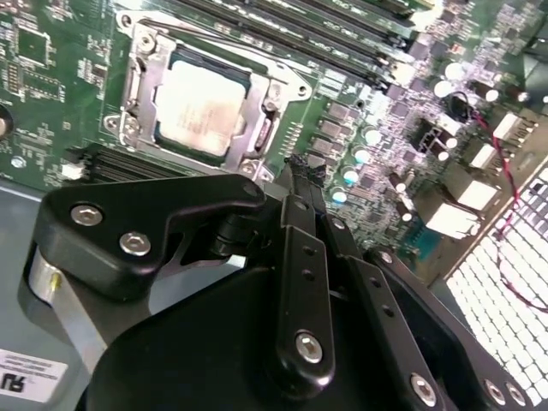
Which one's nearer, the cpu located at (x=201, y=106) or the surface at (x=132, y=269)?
surface at (x=132, y=269)
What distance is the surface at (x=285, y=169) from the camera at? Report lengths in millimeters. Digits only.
153
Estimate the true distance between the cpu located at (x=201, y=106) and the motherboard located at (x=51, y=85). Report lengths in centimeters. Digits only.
8.5
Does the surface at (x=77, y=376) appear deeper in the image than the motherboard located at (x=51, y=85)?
No.
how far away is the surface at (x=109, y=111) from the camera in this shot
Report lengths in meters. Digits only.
0.190
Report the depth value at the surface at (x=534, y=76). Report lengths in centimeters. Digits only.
16.9
